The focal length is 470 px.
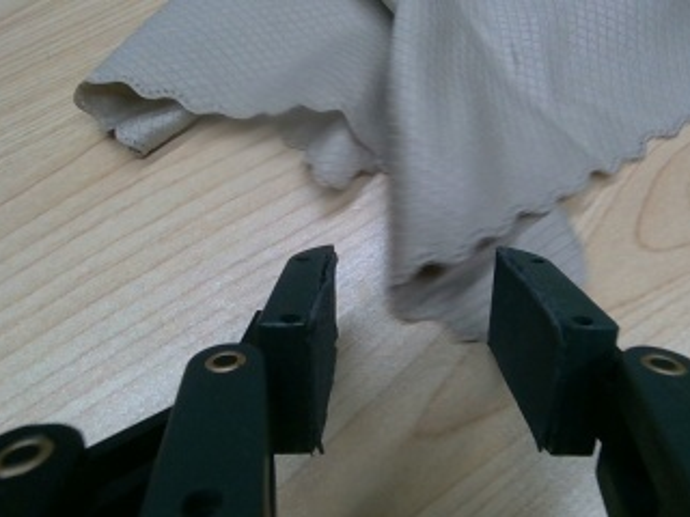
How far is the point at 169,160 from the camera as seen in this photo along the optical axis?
14.0cm

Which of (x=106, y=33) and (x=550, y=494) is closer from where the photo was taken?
(x=550, y=494)

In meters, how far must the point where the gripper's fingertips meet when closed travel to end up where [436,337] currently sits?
0.014

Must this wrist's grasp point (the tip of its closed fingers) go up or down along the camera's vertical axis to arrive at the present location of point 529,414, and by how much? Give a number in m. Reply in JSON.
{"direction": "down", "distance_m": 0.019}

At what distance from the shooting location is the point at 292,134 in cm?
14.1

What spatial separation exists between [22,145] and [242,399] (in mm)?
134

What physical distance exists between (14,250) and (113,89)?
54 millimetres

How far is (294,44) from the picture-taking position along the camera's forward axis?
14.3 cm

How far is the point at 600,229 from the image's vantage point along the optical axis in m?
0.117

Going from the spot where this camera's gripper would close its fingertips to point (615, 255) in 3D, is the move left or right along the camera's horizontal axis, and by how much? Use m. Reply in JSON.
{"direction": "right", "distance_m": 0.052}

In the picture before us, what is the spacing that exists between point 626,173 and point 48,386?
0.156 m

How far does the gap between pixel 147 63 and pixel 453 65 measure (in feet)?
0.297

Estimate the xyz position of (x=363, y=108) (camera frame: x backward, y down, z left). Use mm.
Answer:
(-137, -44, -6)

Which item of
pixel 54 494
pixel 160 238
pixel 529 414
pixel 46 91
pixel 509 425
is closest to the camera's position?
pixel 54 494

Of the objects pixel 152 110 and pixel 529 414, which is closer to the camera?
pixel 529 414

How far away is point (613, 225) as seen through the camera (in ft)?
0.385

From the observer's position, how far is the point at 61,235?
0.131 metres

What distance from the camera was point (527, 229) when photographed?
0.336 ft

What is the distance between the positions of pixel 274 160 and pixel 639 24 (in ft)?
0.405

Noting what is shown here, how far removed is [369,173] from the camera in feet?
0.435

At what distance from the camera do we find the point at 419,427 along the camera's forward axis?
9.9 centimetres

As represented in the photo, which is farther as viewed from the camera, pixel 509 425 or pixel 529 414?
pixel 509 425

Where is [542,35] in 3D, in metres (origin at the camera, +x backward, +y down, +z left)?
(-0.142, -0.070, -0.062)

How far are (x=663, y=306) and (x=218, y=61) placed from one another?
138mm

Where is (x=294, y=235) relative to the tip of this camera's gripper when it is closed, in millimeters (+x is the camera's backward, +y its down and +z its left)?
(-13, -13, 29)

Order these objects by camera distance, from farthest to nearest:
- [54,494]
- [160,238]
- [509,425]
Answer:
1. [160,238]
2. [509,425]
3. [54,494]

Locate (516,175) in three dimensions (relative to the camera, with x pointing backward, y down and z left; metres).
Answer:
(-0.108, -0.020, -0.040)
